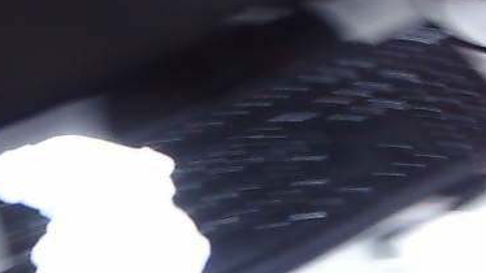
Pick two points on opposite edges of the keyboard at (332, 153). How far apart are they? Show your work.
True size ≈ 15.7 cm
Edges: (287, 64), (370, 226)
Size in pixels = √((370 - 287)² + (226 - 64)²) = 182 px
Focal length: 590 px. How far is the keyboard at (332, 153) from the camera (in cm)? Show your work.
Distance from the camera = focal length · true size / size in pixels = 590 · 15.7 / 182 = 50.9 cm
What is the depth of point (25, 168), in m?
0.12
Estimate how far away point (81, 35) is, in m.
0.39
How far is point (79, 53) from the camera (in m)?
0.40
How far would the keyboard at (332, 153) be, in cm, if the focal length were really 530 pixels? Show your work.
Distance from the camera = focal length · true size / size in pixels = 530 · 15.7 / 182 = 45.7 cm
